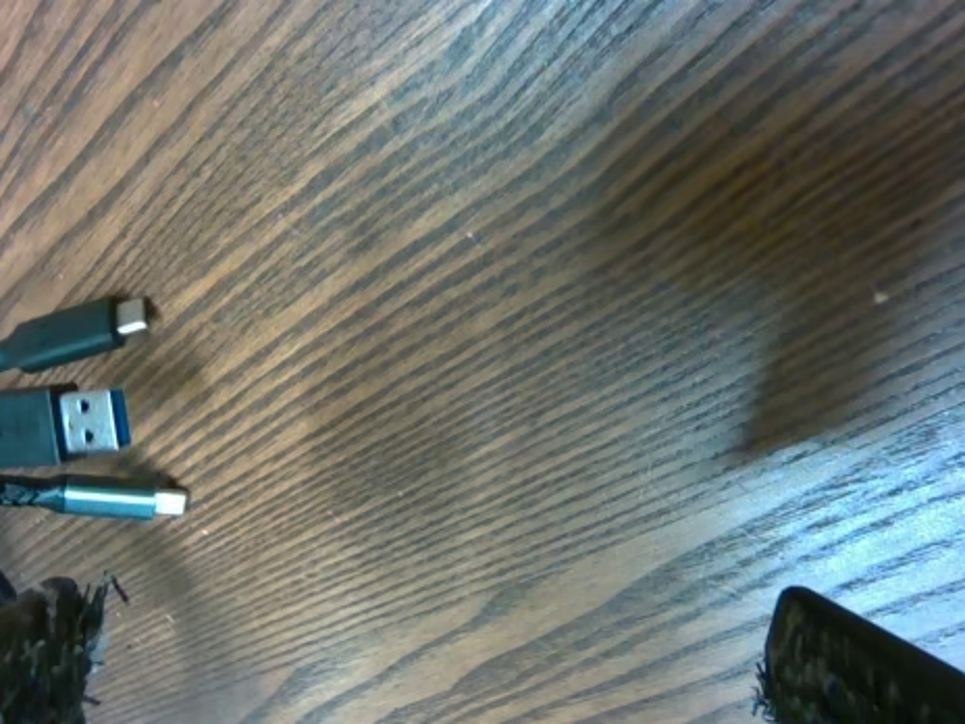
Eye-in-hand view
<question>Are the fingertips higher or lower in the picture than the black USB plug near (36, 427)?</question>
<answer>The fingertips are lower in the picture.</answer>
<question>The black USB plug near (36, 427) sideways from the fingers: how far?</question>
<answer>Estimate: 3.9 inches left.</answer>
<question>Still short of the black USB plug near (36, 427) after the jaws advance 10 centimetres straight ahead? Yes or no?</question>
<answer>No</answer>
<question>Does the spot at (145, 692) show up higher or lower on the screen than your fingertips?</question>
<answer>In the camera image, the spot at (145, 692) appears lower than the fingertips.</answer>
